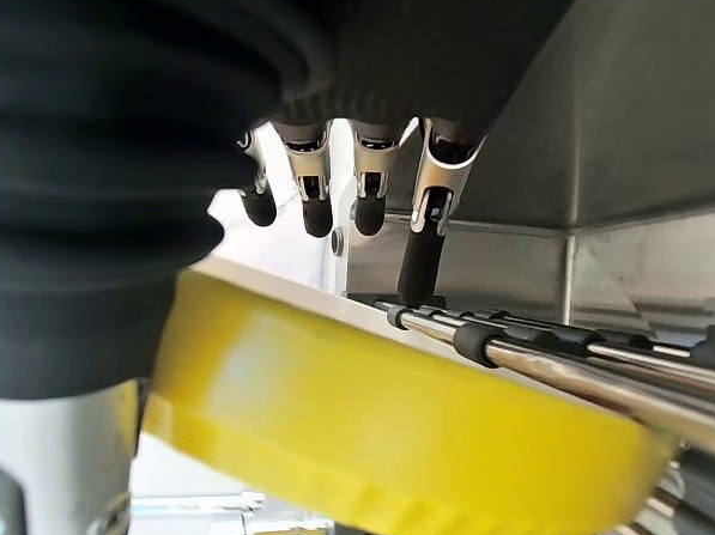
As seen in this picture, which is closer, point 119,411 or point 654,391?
point 119,411

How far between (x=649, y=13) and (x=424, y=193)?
8.2cm

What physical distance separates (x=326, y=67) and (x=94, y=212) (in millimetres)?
43

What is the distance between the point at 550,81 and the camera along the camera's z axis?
158 millimetres

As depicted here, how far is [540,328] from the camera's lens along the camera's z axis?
0.154 metres

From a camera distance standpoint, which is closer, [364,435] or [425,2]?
[425,2]

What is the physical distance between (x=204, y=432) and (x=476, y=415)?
6.6 centimetres

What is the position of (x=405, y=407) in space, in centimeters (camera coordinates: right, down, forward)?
(1.1, 3.3, 8.9)

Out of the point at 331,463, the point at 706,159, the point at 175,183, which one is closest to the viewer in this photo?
the point at 175,183

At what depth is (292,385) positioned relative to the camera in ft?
0.289

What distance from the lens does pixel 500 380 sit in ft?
0.314

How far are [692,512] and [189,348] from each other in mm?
156

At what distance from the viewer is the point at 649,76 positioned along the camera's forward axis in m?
0.147

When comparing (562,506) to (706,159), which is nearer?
(562,506)

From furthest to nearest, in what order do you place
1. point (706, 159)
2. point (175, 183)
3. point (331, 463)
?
1. point (706, 159)
2. point (331, 463)
3. point (175, 183)

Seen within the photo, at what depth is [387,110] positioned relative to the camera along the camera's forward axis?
0.282 feet

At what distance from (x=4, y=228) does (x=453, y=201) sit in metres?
0.125

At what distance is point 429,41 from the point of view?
0.066 m

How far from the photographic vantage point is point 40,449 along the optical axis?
5.7 centimetres

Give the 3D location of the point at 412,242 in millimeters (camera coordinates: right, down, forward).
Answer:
(22, -10, 155)

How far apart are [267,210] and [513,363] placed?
0.125 metres

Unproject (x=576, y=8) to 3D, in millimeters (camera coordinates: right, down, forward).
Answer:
(66, -79, 123)

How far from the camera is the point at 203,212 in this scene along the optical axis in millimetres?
64
